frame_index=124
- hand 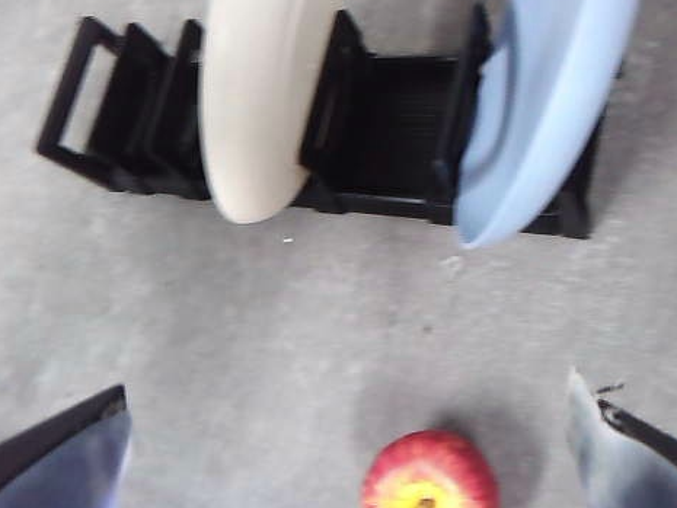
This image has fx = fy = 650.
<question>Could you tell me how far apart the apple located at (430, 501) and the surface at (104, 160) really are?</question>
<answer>Roughly 0.362 metres.</answer>
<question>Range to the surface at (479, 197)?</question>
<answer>Roughly 0.385 metres.</answer>
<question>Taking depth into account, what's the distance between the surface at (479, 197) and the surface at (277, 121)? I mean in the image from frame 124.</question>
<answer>Roughly 0.126 metres.</answer>
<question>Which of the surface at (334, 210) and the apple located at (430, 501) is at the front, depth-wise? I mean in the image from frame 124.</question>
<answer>The apple located at (430, 501).</answer>
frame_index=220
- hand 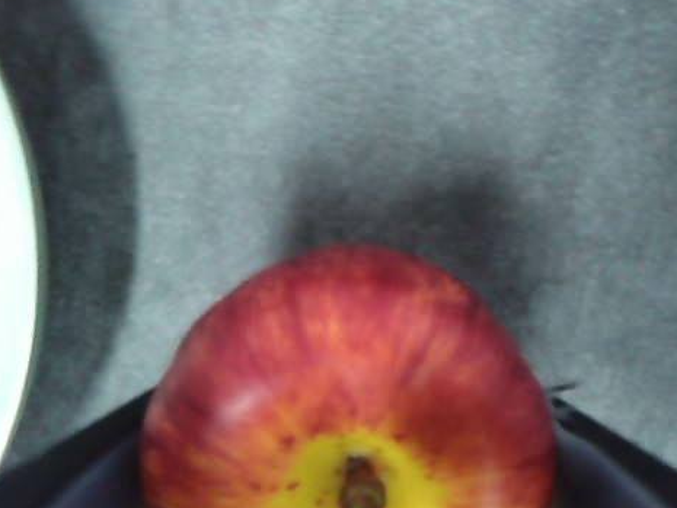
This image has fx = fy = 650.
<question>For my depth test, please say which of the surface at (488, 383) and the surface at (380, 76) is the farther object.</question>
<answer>The surface at (380, 76).</answer>
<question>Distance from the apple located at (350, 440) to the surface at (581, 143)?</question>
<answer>Roughly 0.096 metres.</answer>
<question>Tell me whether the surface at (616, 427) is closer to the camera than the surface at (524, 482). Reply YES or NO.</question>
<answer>NO.</answer>
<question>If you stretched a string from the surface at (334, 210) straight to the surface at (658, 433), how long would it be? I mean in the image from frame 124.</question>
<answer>Roughly 0.364 metres.</answer>
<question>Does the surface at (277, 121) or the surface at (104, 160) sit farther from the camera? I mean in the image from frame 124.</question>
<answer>The surface at (104, 160).</answer>
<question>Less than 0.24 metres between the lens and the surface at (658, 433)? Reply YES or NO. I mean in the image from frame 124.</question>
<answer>YES.</answer>
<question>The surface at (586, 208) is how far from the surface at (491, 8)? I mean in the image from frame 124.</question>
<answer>Roughly 0.181 metres.</answer>
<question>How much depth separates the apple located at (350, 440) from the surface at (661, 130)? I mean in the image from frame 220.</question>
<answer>Roughly 0.056 metres.</answer>
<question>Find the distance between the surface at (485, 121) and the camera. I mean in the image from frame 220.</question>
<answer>Roughly 0.155 metres.</answer>
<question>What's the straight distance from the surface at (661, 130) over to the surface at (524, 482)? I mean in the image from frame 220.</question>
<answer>Roughly 0.093 metres.</answer>
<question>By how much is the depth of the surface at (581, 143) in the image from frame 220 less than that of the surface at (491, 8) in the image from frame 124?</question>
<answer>0.315 metres.</answer>
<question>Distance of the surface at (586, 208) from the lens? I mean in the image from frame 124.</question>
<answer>Roughly 0.365 metres.</answer>
